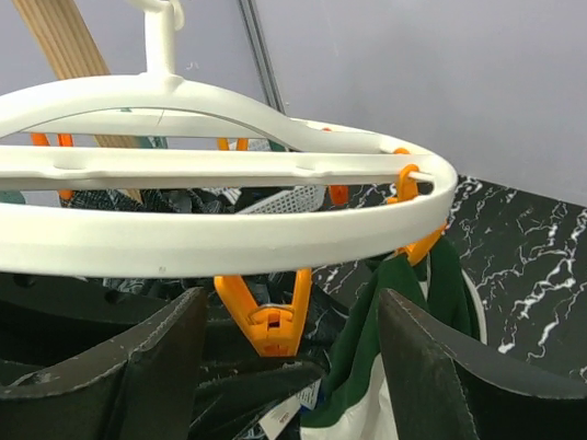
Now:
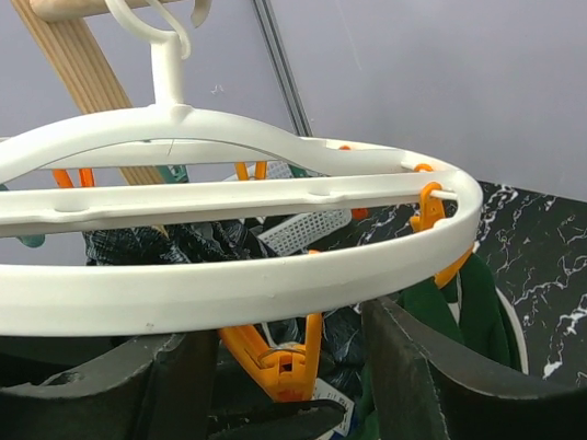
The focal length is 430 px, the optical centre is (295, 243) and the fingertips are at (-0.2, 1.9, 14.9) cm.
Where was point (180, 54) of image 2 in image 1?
[173, 24]
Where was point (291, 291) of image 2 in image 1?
[289, 245]
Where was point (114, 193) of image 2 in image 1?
[113, 154]
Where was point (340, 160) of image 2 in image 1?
[322, 140]
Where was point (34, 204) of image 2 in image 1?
[33, 159]
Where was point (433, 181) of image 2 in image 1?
[411, 163]
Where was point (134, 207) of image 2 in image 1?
[132, 169]
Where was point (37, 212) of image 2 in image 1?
[36, 168]
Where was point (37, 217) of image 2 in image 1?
[37, 172]
